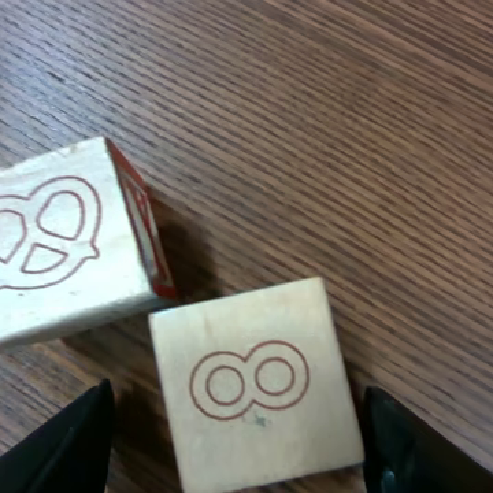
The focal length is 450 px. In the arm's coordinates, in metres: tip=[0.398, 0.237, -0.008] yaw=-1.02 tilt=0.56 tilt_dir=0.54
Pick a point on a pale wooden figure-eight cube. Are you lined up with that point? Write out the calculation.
Pale wooden figure-eight cube: pixel (254, 390)
Spot straight below the gripper: (235, 408)
Gap right in the image ≈ 0.003 m
Gap up in the image ≈ 0.009 m
Image right, in the arm's axes = (cos(yaw), sin(yaw)) = (cos(-1.02), sin(-1.02)) = (0.523, -0.852)
Image up, in the arm's axes = (-sin(yaw), cos(yaw)) = (0.852, 0.523)
Move = gap right × image right + gap up × image up = 0.003 × (0.523, -0.852) + 0.009 × (0.852, 0.523) = (0.009, 0.002) m
Goal = tip + move = (0.398, 0.237) + (0.009, 0.002) = (0.407, 0.239) m
Length of the move = √(0.009² + 0.002²) = 0.009 m
Lined up (within 0.02 m)? 0.009 < 0.02, so yes
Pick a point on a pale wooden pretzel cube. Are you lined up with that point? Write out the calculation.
Pale wooden pretzel cube: pixel (51, 260)
Spot straight below the gripper: (235, 408)
Gap right in the image ≈ -0.030 m
Gap up in the image ≈ 0.029 m
Image right, in the arm's axes = (cos(yaw), sin(yaw)) = (cos(-1.02), sin(-1.02)) = (0.523, -0.852)
Image up, in the arm's axes = (-sin(yaw), cos(yaw)) = (0.852, 0.523)
Move = gap right × image right + gap up × image up = -0.030 × (0.523, -0.852) + 0.029 × (0.852, 0.523) = (0.009, 0.041) m
Goal = tip + move = (0.398, 0.237) + (0.009, 0.041) = (0.407, 0.278) m
Length of the move = √(0.009² + 0.041²) = 0.042 m
Lined up (within 0.02 m)? 0.042 ≥ 0.02, so no
